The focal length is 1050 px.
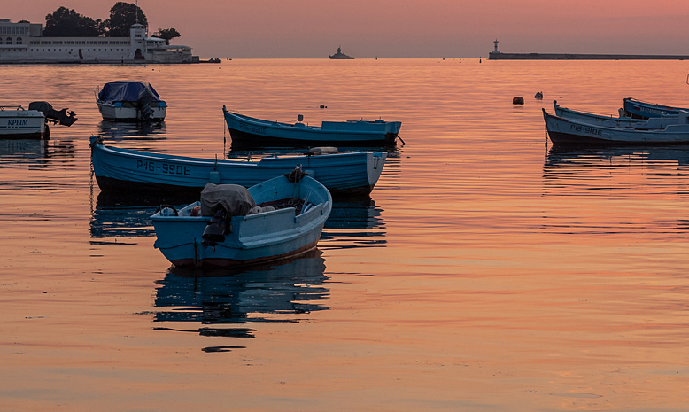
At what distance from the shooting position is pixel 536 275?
20.4 m

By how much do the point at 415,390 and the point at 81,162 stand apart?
3386 cm

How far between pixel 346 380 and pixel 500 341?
305cm

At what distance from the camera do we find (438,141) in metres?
56.9

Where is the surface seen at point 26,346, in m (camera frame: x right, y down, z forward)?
(-4.42, 1.95, 14.64)

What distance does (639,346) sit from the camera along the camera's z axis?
14.9 meters

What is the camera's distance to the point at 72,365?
1367 centimetres

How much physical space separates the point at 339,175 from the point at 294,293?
1418cm

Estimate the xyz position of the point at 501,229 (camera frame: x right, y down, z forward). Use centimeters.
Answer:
(394, 60, 2646)

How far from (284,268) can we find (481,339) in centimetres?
646

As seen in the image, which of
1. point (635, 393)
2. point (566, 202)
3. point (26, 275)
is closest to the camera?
point (635, 393)

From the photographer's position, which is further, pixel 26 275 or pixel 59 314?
pixel 26 275

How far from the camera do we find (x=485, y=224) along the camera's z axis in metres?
27.4

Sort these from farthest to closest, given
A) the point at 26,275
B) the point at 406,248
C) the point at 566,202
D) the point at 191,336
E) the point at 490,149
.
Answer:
the point at 490,149 → the point at 566,202 → the point at 406,248 → the point at 26,275 → the point at 191,336

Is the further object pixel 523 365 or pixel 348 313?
pixel 348 313

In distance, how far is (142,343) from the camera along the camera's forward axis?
588 inches

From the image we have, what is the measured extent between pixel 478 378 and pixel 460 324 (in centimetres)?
307

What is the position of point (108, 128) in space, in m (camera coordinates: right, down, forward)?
(-15.06, -4.97, 66.87)

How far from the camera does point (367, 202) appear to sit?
1268 inches

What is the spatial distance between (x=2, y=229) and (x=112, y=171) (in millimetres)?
7085

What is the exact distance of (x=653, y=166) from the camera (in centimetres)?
4464

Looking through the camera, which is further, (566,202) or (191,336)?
(566,202)

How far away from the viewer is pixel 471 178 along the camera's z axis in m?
38.6
